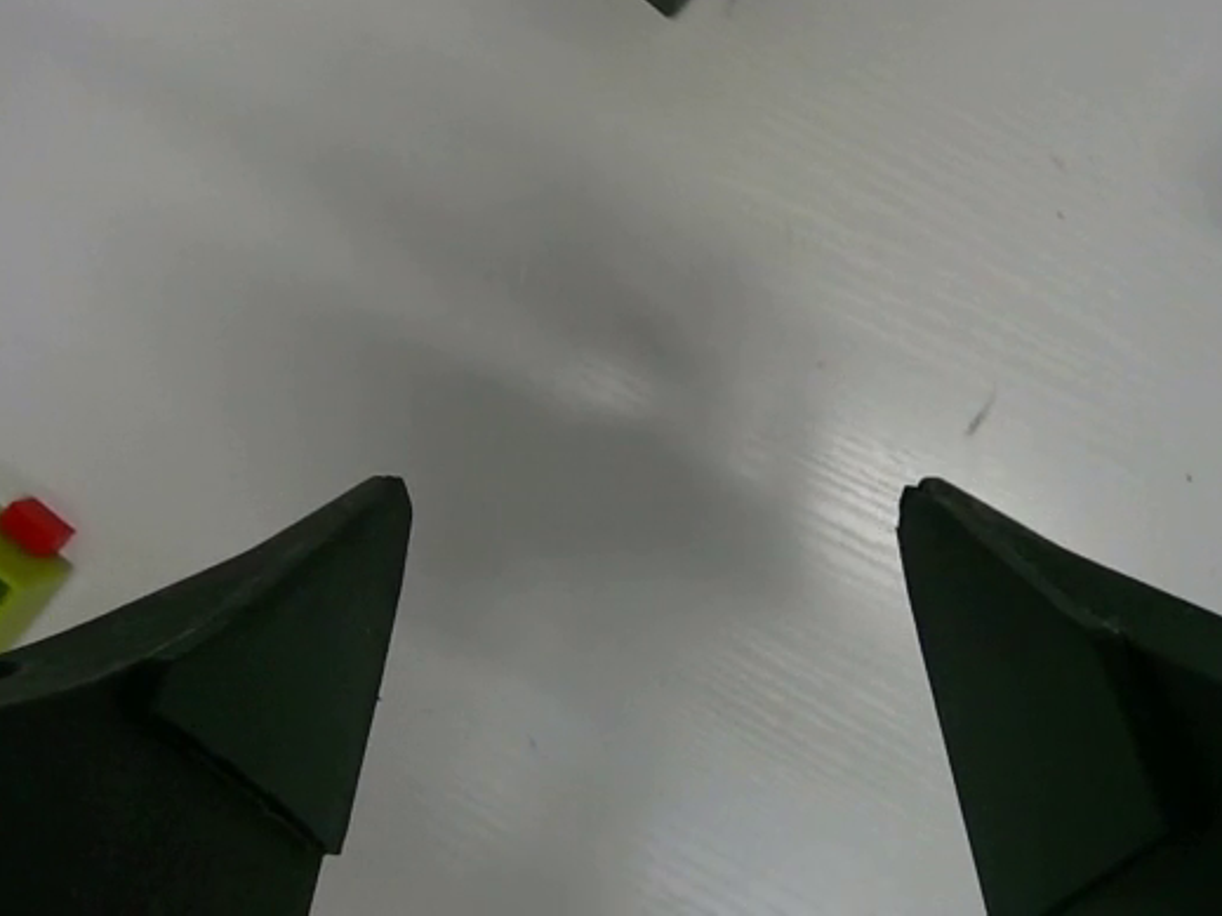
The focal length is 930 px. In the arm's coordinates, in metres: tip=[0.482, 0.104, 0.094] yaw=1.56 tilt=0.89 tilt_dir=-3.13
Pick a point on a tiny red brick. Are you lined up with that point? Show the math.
Tiny red brick: pixel (27, 521)
Going straight down, the gripper lands at: (665, 453)
Error right in the picture ≈ -0.175 m
Error up in the picture ≈ -0.019 m
Picture right, in the arm's axes = (cos(yaw), sin(yaw)) = (cos(1.56), sin(1.56)) = (0.011, 1.000)
Picture up, in the arm's axes = (-sin(yaw), cos(yaw)) = (-1.000, 0.011)
Move = error right × picture right + error up × picture up = -0.175 × (0.011, 1.000) + (-0.019) × (-1.000, 0.011) = (0.017, -0.175) m
New position = tip + move = (0.482, 0.104) + (0.017, -0.175) = (0.499, -0.071) m
Length of the move = √(0.017² + (-0.175)²) = 0.176 m
Lined up (within 0.02 m)? 0.176 ≥ 0.02, so no
